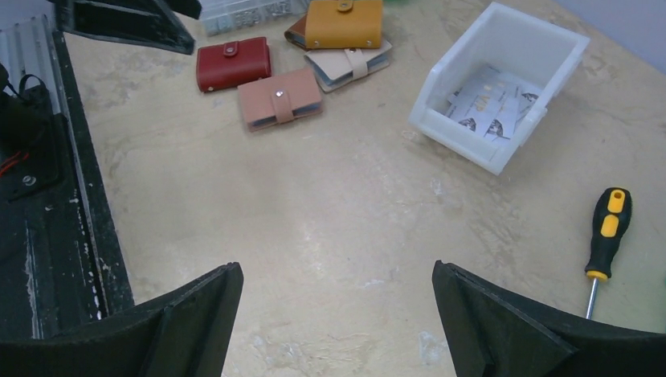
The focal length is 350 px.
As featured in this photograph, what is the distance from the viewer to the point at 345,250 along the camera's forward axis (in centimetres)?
38.1

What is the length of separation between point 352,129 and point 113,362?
412 mm

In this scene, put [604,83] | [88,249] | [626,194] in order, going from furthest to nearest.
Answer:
[604,83], [88,249], [626,194]

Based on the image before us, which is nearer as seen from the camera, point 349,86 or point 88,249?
point 88,249

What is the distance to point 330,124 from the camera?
0.465 m

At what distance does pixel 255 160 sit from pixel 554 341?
1.372ft

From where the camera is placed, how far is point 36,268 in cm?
40.8

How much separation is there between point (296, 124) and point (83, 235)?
29.5 centimetres

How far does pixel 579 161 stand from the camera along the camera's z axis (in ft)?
1.306

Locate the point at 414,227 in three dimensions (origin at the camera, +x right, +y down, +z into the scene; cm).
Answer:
(9.1, 4.4, 38.4)

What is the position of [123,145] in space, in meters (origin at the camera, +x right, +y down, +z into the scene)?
(-0.292, -0.060, 0.490)

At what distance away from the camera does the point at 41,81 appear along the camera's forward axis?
0.567 m

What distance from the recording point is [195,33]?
0.588 metres

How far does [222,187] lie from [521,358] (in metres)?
0.407

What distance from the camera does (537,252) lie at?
35.5 centimetres

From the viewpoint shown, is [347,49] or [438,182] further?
[347,49]

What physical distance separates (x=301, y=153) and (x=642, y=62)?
0.473 m

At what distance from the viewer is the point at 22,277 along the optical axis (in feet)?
1.321

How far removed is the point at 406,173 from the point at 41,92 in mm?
573

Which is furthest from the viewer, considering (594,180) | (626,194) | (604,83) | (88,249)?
(604,83)

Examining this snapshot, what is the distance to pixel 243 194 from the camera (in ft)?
1.408

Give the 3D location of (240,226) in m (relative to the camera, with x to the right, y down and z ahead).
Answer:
(-0.108, 0.044, 0.409)

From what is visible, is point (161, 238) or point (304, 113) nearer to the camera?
point (161, 238)
